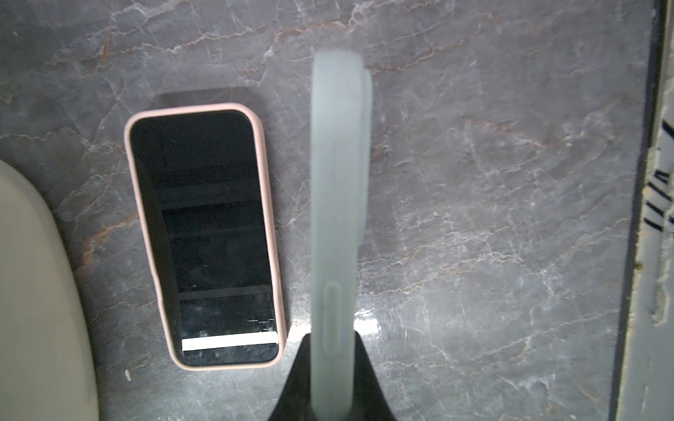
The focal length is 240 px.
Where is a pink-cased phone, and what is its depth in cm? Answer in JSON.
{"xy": [204, 236], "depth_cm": 14.2}
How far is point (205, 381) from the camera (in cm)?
16.9
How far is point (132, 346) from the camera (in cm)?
16.6
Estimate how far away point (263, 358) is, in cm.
15.2
